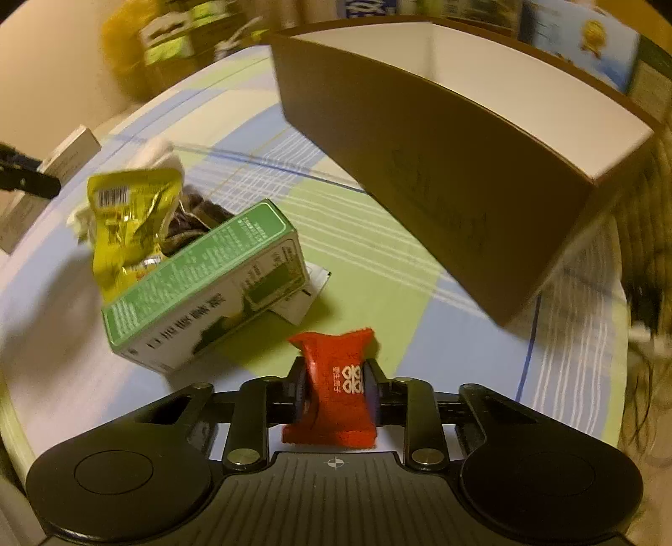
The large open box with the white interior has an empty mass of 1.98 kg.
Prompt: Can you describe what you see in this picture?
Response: A black gripper is at a small red packet on a cloth-covered table, with a green-and-white carton, a shiny yellow packet and a large open box with a white interior nearby.

Prompt: If you measured from the camera, how much farther would pixel column 544, row 77 be than pixel column 240, row 274, in cm? A rough figure will do.
Response: 8 cm.

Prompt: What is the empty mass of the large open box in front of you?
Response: The large open box has an empty mass of 1.98 kg.

Prompt: What distance is the small red packet at column 336, row 387 from the camera at, in cm? A rough figure will do.
Response: 13 cm.

Prompt: Find the depth of the green-and-white carton at column 202, row 286. I need it in cm. A rough figure will do.
Response: 14 cm.

Prompt: Is the point at column 126, row 223 out past 30 cm from the camera? Answer yes or no.
Response: No.

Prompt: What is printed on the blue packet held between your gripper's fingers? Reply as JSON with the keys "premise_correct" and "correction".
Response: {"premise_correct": false, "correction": "The packet between the gripper's fingers is red, not blue, and it has white characters printed on it."}

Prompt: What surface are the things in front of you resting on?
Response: They are on a table covered with a checked cloth in blue, green and white.

